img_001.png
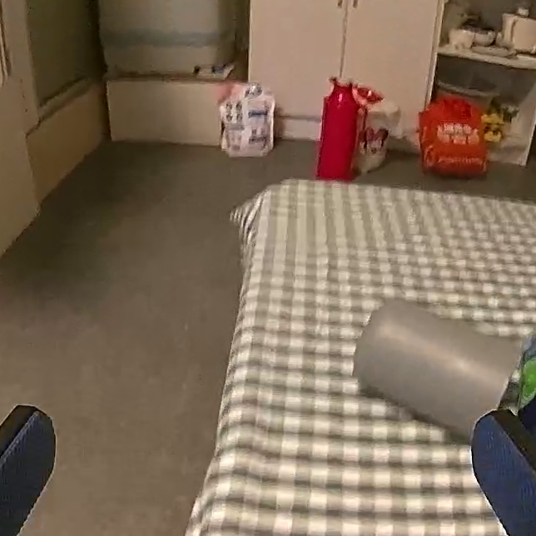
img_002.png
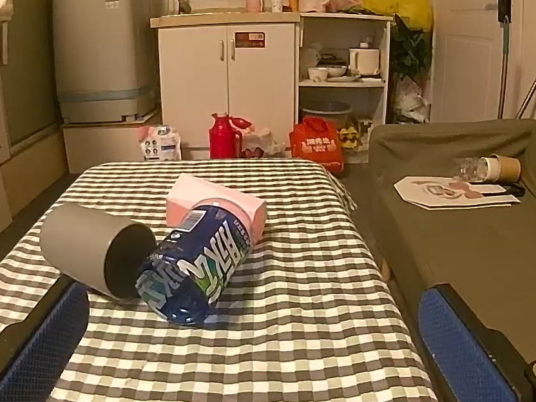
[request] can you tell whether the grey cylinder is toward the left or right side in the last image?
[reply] Left.
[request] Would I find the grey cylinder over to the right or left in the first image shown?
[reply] Right.
